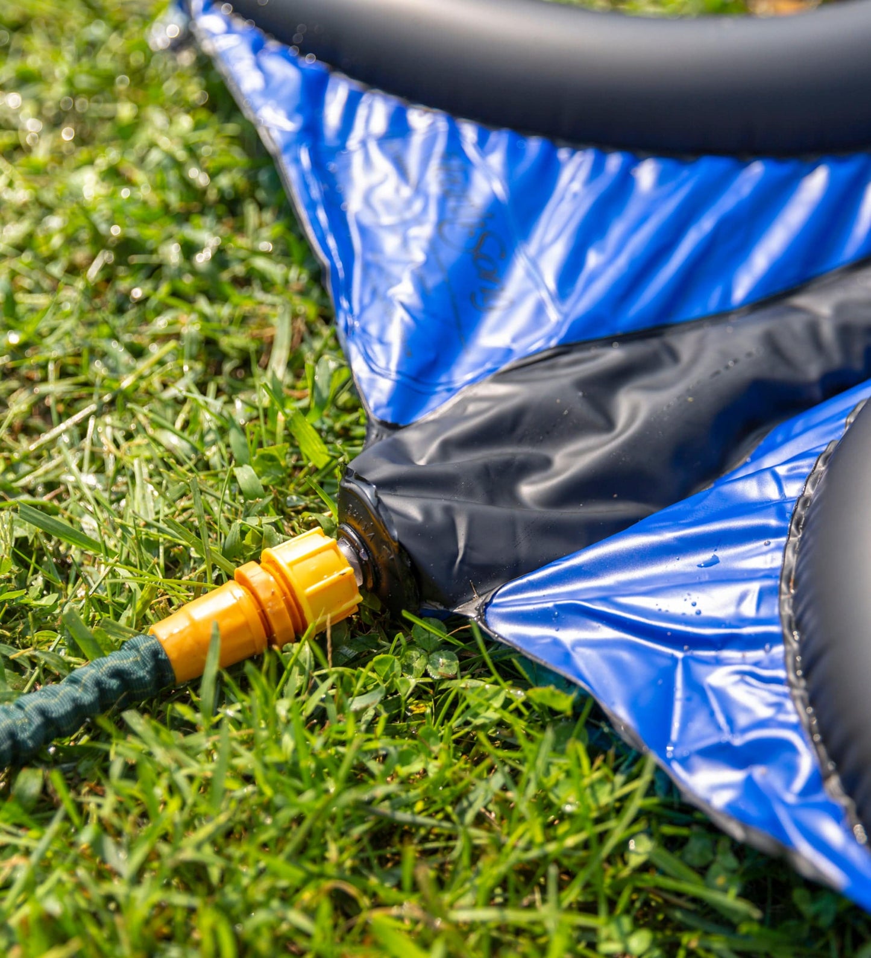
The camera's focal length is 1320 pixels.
How wide must the gripper open to fit around the yellow hose connector at (263, 606)?

Roughly 0.030 m.

the depth at the yellow hose connector at (263, 606)?

About 0.443 m from the camera.

What is the real-world size of the yellow hose connector at (263, 606) at its longest?

around 0.068 m

